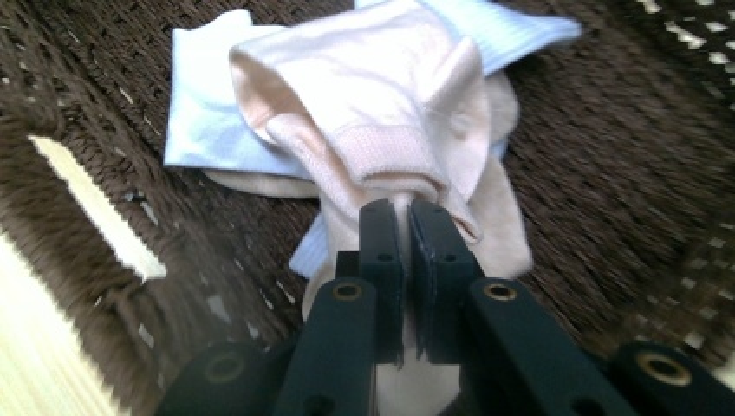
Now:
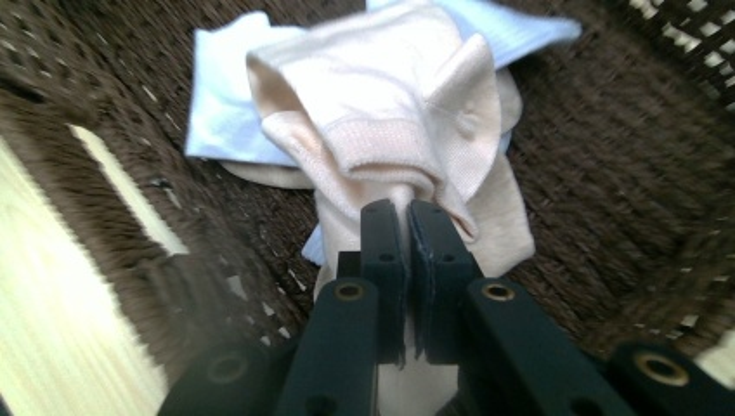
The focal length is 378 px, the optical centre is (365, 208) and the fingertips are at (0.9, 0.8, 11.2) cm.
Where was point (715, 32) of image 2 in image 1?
[720, 29]
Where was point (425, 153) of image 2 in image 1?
[431, 160]
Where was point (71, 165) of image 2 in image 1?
[30, 187]
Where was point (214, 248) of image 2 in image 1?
[194, 266]
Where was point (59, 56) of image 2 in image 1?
[21, 60]
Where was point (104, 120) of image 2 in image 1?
[72, 129]
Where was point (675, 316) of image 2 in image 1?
[678, 331]
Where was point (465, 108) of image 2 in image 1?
[457, 109]
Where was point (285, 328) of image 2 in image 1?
[269, 347]
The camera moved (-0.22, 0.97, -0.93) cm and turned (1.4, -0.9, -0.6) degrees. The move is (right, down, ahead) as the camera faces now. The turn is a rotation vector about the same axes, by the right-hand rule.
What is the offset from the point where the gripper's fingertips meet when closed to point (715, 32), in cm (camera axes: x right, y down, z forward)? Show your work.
In image 1: (720, 29)
Lens distortion: small
With the camera's turn undone = (720, 29) rotated by (-1.4, 0.9, 0.6) degrees = (729, 41)
Disparity in x = 729 - 715 = 14 px
Pixels from centre = 729 - 365 = 364 px
Depth = (focal length * move right - pixels from centre * move ahead) / disparity = (378 * (-0.22) - 364 * (-0.93)) / 14 = (-83.16 - (-338.52)) / 14 = 255.36 / 14 = 18.2 cm
Right of the camera = (x - centre x) * depth / focal length = (715 - 365) * 18.2 / 378 = 16.9 cm
Down from the camera = (y - centre y) * depth / focal length = (32 - 208) * 18.2 / 378 = -8.5 cm
Offset = (right, down, depth) - fingertips = (16.9, -8.5, 18.2) - (0.9, 0.8, 11.2) = (16.0, -9.3, 7.0) cm
Between the fingers? no
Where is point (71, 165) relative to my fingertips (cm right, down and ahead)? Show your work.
In image 1: (30, 187)
Lens distortion: small
With the camera's turn undone = (30, 187) rotated by (-1.4, 0.9, 0.6) degrees = (41, 193)
Disparity in x = 41 - 71 = -30 px
Pixels from centre = 41 - 365 = -324 px
Depth = (focal length * move right - pixels from centre * move ahead) / disparity = (378 * (-0.22) - (-324) * (-0.93)) / (-30) = (-83.16 - 301.32) / (-30) = -384.48 / (-30) = 12.8 cm
Right of the camera ~ -10.1 cm
Down from the camera ~ -1.5 cm
Offset = (right, down, depth) - fingertips = (-10.1, -1.5, 12.8) - (0.9, 0.8, 11.2) = (-11.0, -2.3, 1.6) cm
Between the fingers? no
